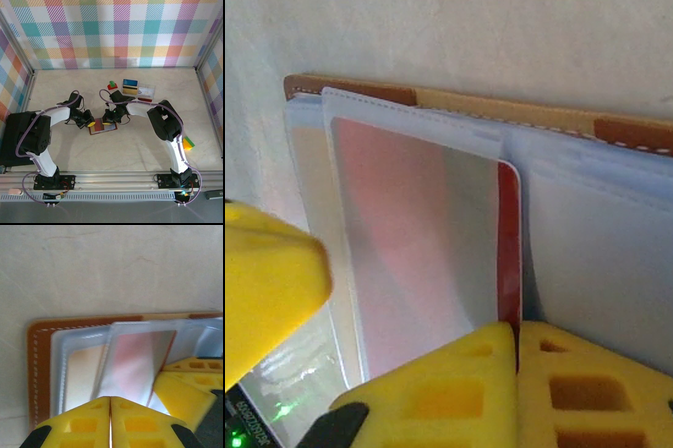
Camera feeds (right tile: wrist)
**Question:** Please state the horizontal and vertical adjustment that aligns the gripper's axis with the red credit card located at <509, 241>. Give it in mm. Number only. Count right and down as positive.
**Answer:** (-1, -23)

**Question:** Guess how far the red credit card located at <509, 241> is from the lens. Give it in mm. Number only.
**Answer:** 85

